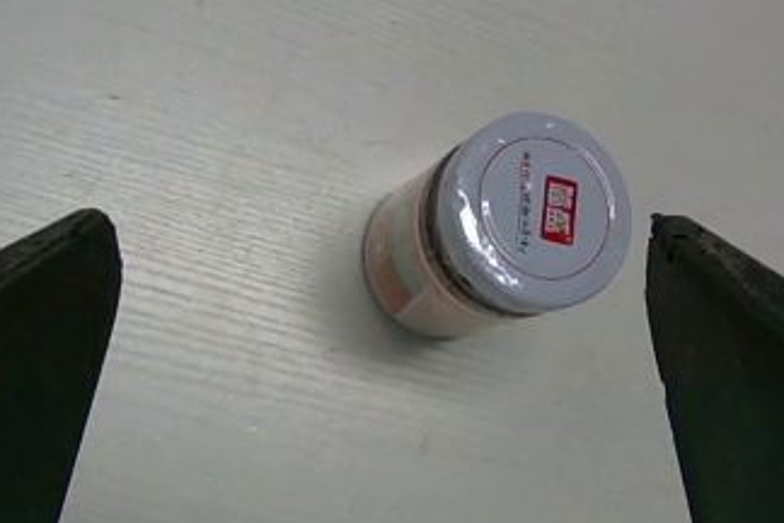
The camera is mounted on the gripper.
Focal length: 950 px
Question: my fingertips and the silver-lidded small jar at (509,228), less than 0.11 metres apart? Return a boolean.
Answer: false

